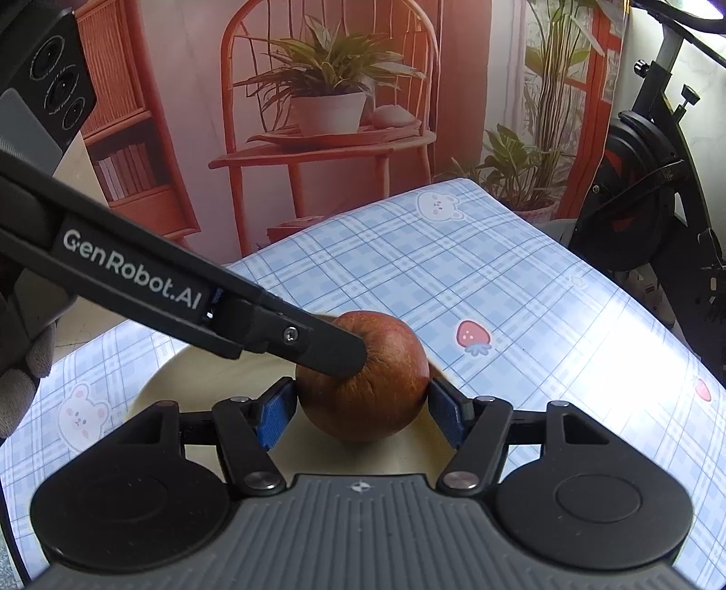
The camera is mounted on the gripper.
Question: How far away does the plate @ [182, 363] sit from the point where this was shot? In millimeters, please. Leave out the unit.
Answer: 181

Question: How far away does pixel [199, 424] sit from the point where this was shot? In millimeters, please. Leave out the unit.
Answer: 80

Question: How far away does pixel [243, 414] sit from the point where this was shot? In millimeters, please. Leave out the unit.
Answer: 86

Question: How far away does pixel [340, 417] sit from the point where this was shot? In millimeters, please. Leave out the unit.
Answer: 116

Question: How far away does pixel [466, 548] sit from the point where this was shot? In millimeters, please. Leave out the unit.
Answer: 40

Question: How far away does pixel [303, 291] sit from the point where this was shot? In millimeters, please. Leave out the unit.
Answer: 256

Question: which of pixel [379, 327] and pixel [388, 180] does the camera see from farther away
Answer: pixel [388, 180]

